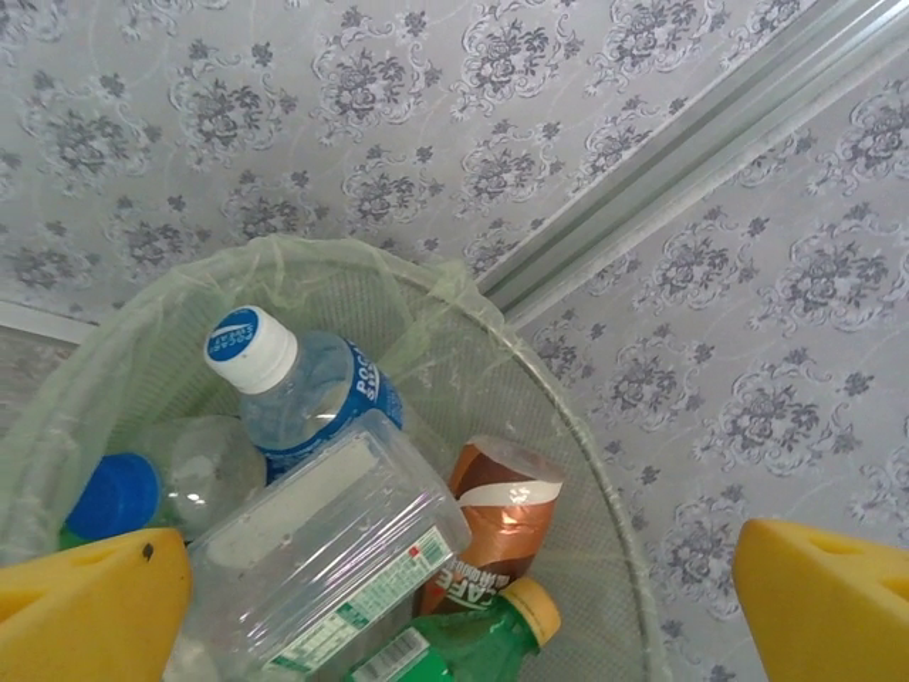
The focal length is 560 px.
If someone who confuses left with right were asked to point at the object on the left here, which would they point at, the blue-capped bottle at (304,384) or the green bottle at (475,645)?
the green bottle

Which side of the blue-capped bottle at (304,384), right or left as the camera sees it, would you poke so that it slides closer to the green bottle at (475,645)?
left

